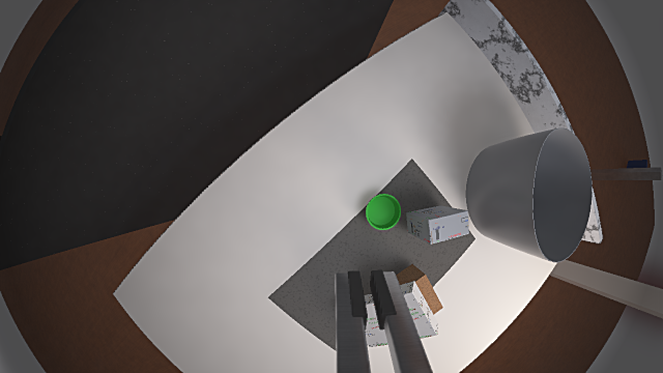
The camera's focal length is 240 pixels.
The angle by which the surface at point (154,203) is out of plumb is 0°.
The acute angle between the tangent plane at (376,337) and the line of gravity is 58°.
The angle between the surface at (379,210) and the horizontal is 0°.
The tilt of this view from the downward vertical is 4°.
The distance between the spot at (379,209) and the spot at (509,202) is 209 millimeters.
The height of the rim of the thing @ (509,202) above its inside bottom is 166 millimeters.
